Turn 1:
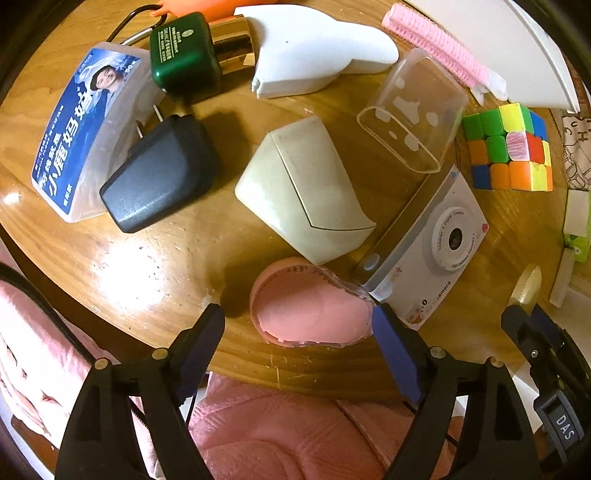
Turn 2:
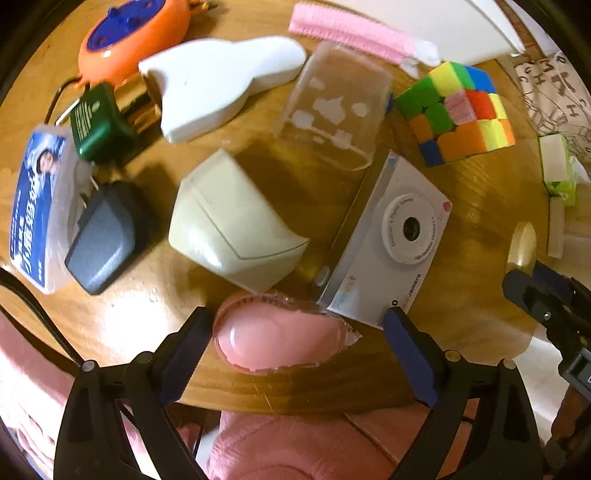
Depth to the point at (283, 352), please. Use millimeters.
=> 96 mm
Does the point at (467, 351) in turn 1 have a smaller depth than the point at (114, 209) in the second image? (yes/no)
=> No
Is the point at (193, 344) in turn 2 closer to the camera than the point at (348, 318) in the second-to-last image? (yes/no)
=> Yes
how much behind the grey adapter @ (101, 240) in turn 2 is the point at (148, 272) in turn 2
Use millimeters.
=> 29 mm
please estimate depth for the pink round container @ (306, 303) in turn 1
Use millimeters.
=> 118 mm
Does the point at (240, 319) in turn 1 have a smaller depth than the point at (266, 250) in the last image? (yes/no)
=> No
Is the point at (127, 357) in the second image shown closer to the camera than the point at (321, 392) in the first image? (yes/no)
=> Yes
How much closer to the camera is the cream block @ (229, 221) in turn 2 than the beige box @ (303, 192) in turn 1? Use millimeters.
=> 20 mm
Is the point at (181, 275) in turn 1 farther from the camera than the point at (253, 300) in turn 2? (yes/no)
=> Yes
